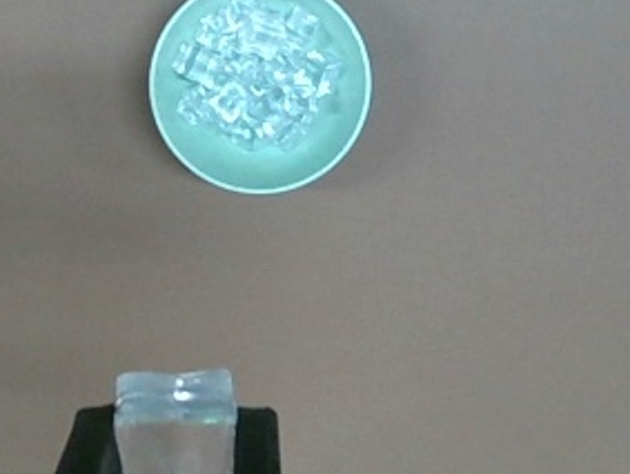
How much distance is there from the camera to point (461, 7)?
0.561 metres

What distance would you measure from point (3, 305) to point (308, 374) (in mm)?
223

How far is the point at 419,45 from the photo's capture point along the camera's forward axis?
22.27 inches

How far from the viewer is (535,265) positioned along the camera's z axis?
620mm

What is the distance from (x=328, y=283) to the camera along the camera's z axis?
0.612 m

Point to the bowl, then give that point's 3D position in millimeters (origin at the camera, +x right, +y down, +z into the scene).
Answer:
(259, 83), at (-36, -98, 542)

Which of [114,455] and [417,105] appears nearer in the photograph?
[114,455]

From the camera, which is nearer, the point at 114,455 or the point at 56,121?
the point at 114,455

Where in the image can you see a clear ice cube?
(174, 432)

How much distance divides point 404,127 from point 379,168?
0.032 m

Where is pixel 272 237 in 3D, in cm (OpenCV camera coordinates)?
(-3.0, -0.1, 59.9)

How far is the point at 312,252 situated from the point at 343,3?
171 millimetres

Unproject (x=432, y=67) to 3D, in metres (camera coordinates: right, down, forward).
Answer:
(0.077, -0.113, 0.571)

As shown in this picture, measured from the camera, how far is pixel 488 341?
0.635 meters

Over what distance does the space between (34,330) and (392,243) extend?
260mm

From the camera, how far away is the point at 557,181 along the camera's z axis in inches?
23.69

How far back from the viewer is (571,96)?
58.4 centimetres

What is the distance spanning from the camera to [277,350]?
62.6 cm

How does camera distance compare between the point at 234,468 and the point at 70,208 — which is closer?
the point at 234,468
